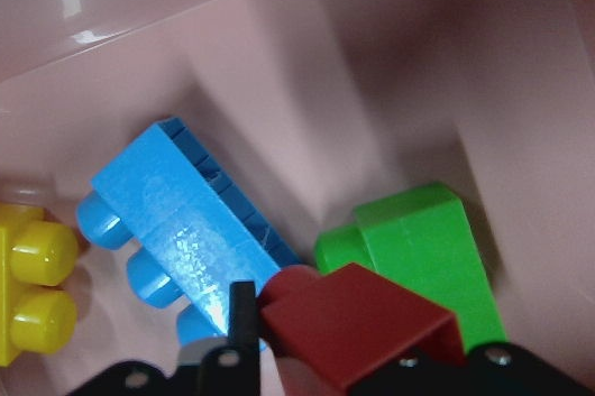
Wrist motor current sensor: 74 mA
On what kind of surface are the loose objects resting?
They are resting on the smooth, pale pink bottom of what appears to be a tray or bin.
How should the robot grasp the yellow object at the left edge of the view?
Firmly, by its flat sides
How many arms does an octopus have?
An octopus has eight arms.
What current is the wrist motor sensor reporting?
74 mA
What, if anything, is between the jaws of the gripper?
A red toy block
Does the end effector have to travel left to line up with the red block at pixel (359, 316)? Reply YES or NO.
NO
